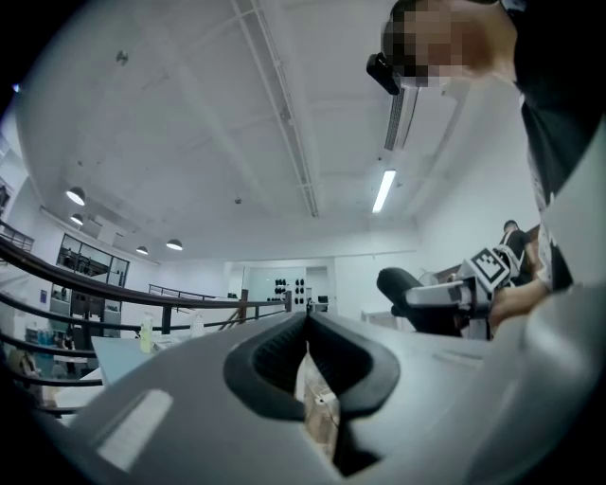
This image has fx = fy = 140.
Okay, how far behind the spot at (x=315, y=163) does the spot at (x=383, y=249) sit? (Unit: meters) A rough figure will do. 1.2 m
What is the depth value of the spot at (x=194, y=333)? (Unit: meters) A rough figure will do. 0.7 m
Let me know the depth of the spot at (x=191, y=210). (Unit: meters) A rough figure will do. 4.1 m
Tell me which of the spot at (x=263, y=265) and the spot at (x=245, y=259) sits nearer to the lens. The spot at (x=245, y=259)
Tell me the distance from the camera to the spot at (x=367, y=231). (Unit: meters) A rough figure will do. 4.0 m
